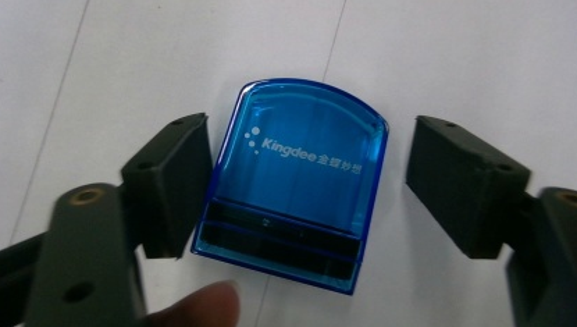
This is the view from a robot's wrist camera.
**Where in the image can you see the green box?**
I can't see the green box here.

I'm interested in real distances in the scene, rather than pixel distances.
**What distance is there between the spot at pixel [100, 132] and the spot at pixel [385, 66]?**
4.3 inches

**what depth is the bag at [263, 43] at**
I can't tell, because I don't see any bag.

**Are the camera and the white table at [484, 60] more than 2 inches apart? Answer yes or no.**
Yes

